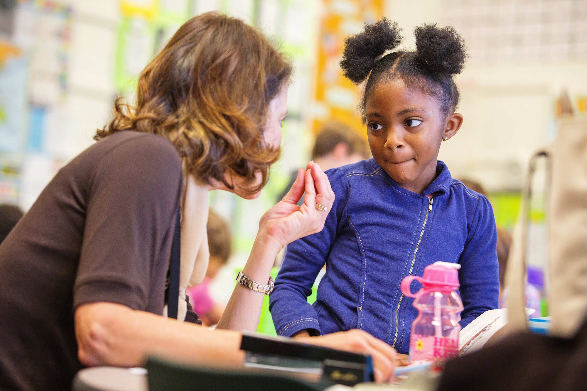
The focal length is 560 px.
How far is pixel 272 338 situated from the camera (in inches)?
28.3

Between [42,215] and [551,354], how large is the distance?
31.2 inches

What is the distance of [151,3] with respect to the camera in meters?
3.47

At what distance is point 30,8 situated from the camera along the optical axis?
292cm

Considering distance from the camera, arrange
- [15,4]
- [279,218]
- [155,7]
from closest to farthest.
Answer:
[279,218] → [15,4] → [155,7]

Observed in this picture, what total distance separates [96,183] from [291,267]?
565 millimetres

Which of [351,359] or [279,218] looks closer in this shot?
[351,359]

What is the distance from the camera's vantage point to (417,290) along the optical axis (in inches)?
49.3

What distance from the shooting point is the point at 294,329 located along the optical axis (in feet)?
3.76

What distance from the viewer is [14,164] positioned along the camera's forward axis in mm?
2943

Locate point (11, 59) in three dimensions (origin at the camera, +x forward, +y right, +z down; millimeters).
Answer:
(2867, -1454, -698)

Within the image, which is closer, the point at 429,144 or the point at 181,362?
the point at 181,362

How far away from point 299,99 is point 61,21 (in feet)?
6.78

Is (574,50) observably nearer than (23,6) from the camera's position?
No

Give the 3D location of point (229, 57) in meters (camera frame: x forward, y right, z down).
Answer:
(1.08, -0.12, -0.27)

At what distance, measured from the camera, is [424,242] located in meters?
1.25

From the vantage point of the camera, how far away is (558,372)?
0.52 m

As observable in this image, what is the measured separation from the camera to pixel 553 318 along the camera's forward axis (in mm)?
598

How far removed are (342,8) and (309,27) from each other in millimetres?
465

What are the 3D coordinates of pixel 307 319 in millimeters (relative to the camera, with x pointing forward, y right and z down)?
(1159, 29, 258)

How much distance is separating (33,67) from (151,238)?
252 centimetres

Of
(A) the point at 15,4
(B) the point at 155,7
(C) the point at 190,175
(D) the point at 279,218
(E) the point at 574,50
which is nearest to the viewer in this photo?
(C) the point at 190,175

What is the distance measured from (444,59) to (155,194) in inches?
30.2
